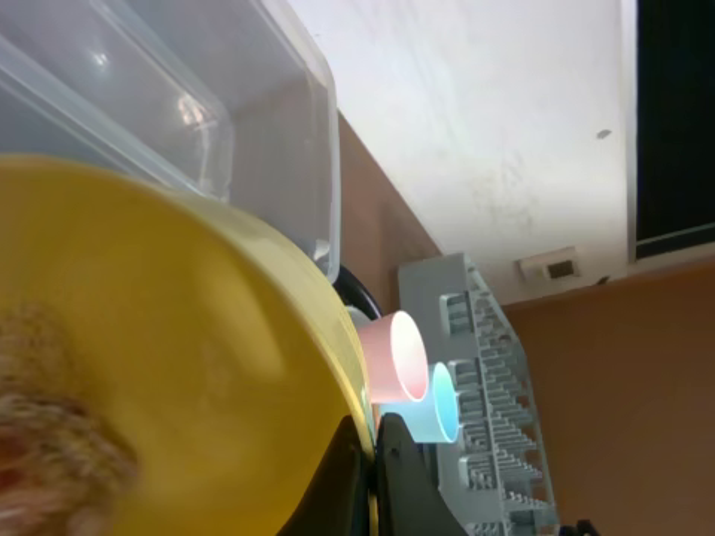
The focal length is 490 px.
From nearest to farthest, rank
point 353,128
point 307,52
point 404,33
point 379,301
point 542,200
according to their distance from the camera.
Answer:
point 307,52, point 404,33, point 379,301, point 353,128, point 542,200

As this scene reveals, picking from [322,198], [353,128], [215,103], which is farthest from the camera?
[353,128]

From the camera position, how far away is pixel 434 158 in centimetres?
75.9

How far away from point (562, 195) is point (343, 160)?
17.46 inches

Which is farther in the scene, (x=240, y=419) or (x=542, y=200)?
(x=542, y=200)

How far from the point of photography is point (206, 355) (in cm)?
13.0

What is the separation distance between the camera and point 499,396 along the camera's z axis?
76.1 centimetres

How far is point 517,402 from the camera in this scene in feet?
2.95

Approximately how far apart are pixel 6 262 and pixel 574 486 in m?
1.12

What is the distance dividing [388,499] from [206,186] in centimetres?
33.1

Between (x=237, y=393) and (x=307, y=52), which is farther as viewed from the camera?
(x=307, y=52)

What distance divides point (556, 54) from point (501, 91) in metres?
0.08

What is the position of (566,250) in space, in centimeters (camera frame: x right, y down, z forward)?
(45.0, -3.7, 102.0)

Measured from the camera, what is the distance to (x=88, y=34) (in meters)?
0.29

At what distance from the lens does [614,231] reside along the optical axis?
0.96 m

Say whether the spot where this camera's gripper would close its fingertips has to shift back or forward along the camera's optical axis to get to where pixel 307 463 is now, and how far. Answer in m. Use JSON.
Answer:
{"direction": "forward", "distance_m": 0.031}

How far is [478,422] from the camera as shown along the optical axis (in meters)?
0.58

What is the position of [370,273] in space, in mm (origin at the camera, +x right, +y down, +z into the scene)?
(17, 7, 626)

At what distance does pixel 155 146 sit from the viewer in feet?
1.06

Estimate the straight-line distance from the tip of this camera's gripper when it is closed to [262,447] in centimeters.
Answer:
4.7

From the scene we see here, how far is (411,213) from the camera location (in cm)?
87.5

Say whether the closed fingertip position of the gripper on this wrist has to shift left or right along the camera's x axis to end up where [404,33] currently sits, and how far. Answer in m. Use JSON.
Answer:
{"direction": "right", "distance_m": 0.053}

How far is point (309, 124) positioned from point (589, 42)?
0.43m

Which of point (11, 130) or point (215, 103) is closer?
point (11, 130)

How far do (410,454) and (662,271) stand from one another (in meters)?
1.25

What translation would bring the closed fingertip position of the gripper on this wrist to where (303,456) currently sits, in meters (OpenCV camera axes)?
(-0.017, 0.015, 0.031)

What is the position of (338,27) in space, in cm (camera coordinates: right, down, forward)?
(-2.1, -27.7, 55.7)
